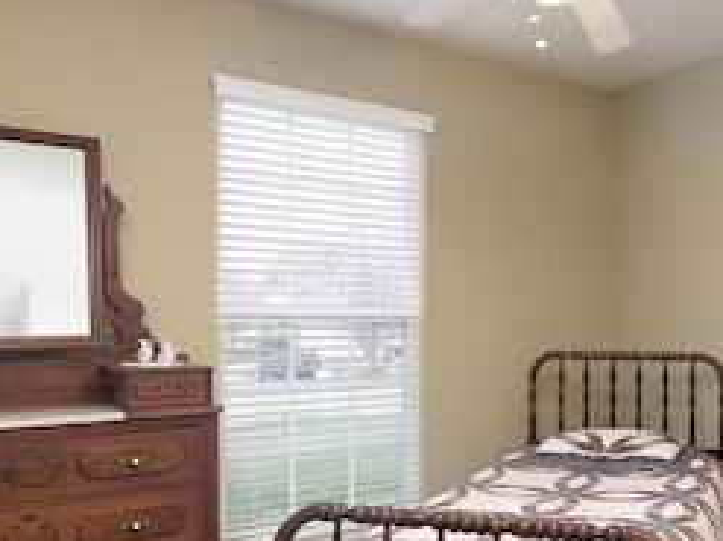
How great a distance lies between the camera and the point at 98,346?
11.0 feet

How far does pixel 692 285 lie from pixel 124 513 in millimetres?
2795

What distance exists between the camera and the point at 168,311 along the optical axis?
3.53 meters

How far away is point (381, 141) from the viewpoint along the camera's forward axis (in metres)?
3.97

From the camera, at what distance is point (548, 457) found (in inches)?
133

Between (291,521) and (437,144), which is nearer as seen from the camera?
(291,521)

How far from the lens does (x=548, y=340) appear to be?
4.27 metres

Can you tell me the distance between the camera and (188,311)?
356 centimetres

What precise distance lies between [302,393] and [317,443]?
0.24 meters

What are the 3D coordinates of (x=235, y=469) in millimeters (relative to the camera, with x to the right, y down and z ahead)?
(-500, 876, 3636)

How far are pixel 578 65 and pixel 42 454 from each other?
9.98 feet

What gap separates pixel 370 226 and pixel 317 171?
0.35 m

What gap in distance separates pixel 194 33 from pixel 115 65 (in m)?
0.34

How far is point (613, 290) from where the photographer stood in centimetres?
447

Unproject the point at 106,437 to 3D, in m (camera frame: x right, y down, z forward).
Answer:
(-0.80, 0.57, 2.94)

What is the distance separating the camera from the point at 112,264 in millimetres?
3396

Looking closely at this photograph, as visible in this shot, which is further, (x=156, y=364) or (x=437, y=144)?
(x=437, y=144)

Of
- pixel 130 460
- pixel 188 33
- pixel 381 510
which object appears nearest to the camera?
pixel 381 510

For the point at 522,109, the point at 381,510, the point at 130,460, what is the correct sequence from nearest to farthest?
the point at 381,510, the point at 130,460, the point at 522,109

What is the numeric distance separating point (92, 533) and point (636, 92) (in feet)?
11.3

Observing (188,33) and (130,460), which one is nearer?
(130,460)

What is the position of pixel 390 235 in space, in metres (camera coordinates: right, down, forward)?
(0.18, -0.16, 3.97)

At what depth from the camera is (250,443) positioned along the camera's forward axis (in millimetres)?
3658
